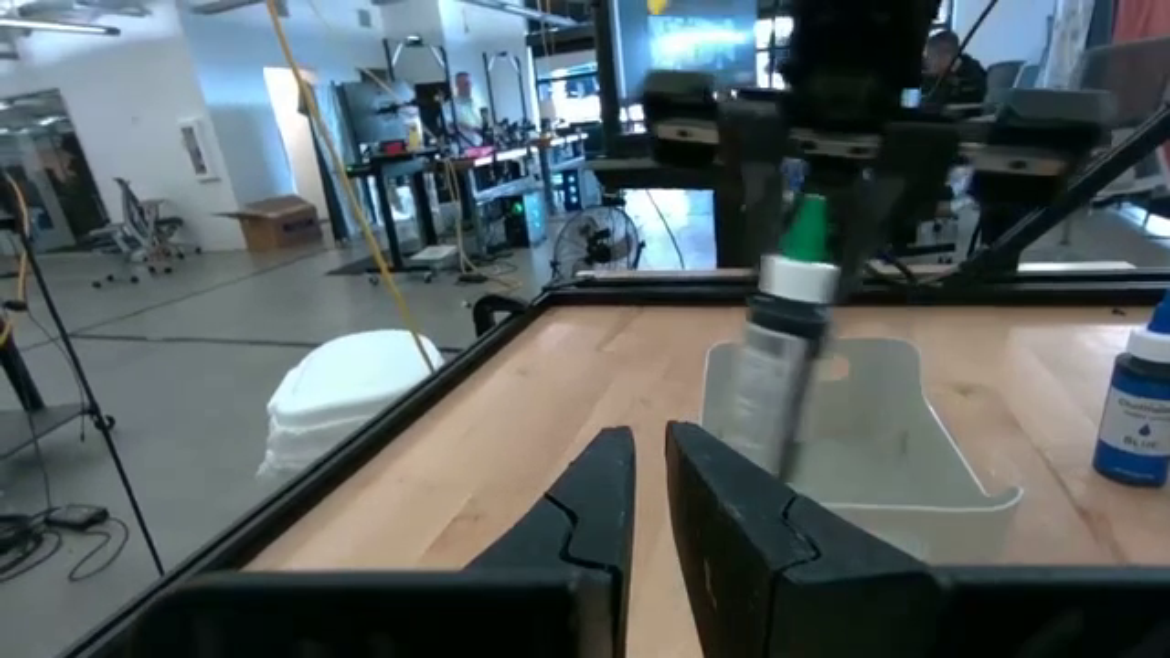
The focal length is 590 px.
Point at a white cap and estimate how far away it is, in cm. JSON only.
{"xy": [794, 280], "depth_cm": 22.8}
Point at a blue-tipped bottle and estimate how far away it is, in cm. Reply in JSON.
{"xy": [1130, 457], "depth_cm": 35.3}
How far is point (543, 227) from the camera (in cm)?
473.1
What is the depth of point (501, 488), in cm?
44.2
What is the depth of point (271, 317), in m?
4.05
